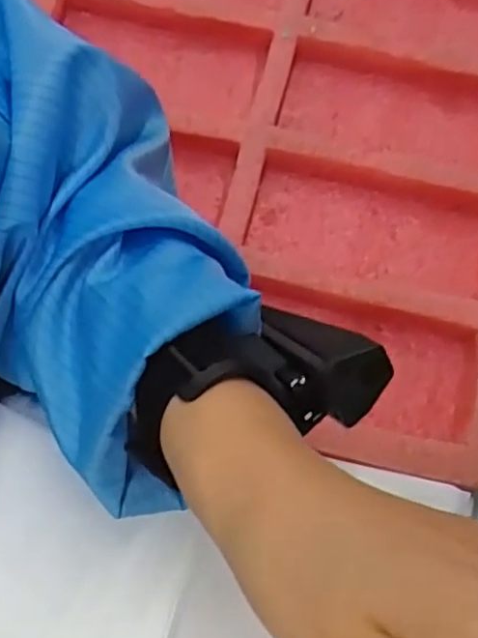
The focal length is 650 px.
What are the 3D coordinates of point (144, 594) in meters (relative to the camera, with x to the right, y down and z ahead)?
(-0.045, 0.133, 0.294)

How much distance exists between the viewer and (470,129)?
43.0 centimetres

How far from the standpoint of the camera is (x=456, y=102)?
0.43 metres

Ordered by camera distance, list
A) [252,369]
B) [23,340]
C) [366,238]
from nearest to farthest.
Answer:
[252,369] < [23,340] < [366,238]

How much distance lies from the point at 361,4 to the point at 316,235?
16.5 cm

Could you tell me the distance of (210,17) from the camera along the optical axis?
443 mm

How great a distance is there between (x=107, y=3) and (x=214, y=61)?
75 mm

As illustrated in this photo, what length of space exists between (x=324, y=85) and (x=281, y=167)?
0.223 feet

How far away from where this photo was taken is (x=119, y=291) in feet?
0.86

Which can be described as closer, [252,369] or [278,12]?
[252,369]

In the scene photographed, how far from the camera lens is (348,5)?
46.2 cm

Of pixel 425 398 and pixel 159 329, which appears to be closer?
pixel 159 329

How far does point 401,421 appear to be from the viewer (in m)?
0.36

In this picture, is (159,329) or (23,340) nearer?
(159,329)

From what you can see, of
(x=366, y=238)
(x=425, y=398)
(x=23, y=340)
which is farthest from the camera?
(x=366, y=238)

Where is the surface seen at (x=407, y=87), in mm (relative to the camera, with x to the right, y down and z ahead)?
(101, -137, 438)

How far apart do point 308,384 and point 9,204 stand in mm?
136

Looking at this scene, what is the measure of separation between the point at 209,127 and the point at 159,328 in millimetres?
206

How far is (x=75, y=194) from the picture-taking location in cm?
29.2

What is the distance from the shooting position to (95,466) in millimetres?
260

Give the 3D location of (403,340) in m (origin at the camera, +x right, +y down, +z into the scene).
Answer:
(0.093, 0.015, 0.386)

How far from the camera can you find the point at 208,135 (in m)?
0.41

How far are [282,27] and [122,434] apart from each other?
11.49 inches
